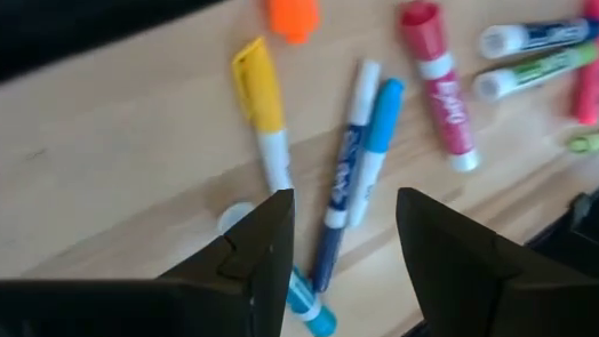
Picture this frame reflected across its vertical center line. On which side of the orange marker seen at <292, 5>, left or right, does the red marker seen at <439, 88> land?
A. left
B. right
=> A.
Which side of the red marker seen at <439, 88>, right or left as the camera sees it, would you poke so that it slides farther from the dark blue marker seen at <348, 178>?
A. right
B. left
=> B.
